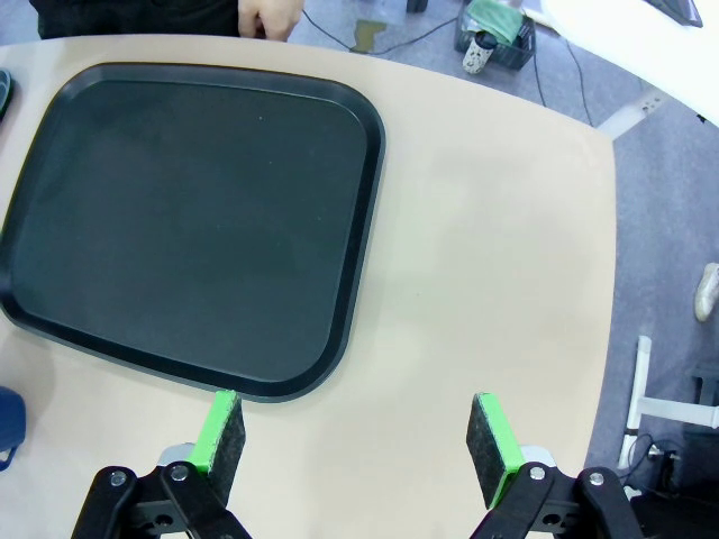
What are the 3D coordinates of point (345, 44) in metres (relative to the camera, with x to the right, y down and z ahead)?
(-0.057, -0.872, 1.327)

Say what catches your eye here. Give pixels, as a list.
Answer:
- mug (10, 425)

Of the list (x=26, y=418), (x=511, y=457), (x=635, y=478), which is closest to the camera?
(x=511, y=457)

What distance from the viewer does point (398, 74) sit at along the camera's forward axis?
34.5 centimetres

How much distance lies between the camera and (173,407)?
289mm

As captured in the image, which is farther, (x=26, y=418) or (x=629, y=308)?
(x=629, y=308)

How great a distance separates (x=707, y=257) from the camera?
132.5 centimetres

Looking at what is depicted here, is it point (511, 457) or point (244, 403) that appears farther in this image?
point (244, 403)

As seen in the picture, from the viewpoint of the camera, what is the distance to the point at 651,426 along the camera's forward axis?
122.1 cm

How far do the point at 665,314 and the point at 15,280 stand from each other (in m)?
1.825

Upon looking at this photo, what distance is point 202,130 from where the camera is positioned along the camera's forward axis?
1.045ft

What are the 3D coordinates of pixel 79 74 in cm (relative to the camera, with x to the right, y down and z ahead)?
(-29.0, -21.2, 30.6)

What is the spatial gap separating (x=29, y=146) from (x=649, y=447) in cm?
190.3

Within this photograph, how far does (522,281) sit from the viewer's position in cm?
32.9

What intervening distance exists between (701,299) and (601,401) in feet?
2.217

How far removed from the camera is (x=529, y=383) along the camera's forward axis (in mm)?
317

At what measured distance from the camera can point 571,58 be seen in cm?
139.8
